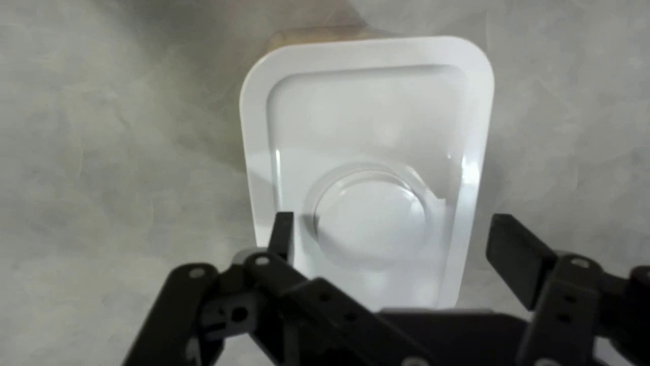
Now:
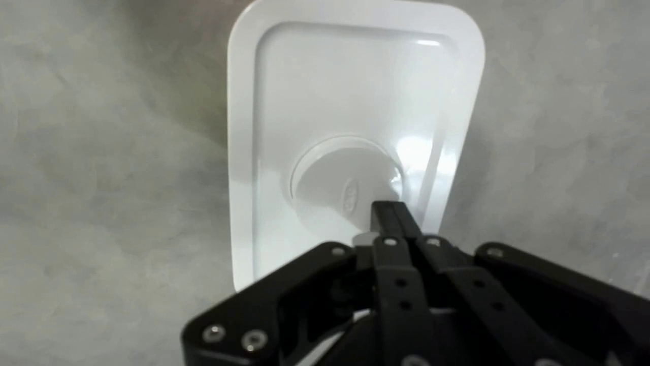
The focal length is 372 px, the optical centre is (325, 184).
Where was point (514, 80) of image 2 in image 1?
[556, 100]
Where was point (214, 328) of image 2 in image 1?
on the gripper
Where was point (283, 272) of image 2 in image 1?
on the gripper
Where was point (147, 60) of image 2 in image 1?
[202, 100]
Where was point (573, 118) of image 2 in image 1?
[616, 134]
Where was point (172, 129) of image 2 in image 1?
[224, 163]
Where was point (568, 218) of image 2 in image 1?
[613, 233]
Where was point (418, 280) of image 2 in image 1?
on the gripper
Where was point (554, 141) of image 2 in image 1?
[597, 158]
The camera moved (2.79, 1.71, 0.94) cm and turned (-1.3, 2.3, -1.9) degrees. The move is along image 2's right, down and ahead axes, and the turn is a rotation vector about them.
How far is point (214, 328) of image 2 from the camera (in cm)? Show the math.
Same point in image 1: it moves with the camera, so can't triangulate
Depth by eye ~ 8.6 cm
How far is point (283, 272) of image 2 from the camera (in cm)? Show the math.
Same point in image 1: it moves with the camera, so can't triangulate
Depth by eye ~ 10.7 cm
